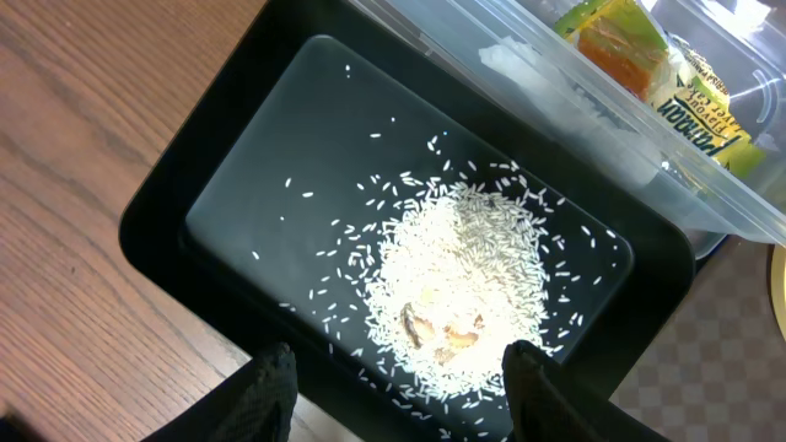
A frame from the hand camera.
To be level with the black tray at pixel <236, 226>, the gripper must still advance 158 millimeters.
Seen from the wrist camera, the black tray at pixel <236, 226> is offset from the fingertips by 102 millimeters to the left.
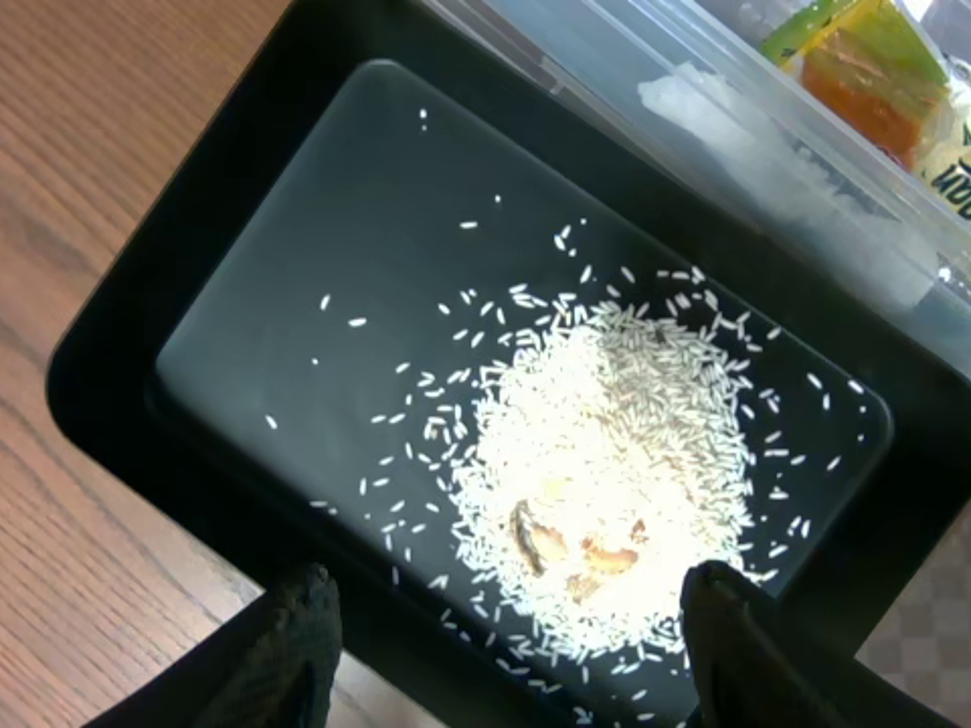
To be level with the black tray at pixel <385, 180>, the gripper must still advance 188 millimeters.
Seen from the wrist camera, the black tray at pixel <385, 180> is offset from the fingertips by 46 millimeters to the left.
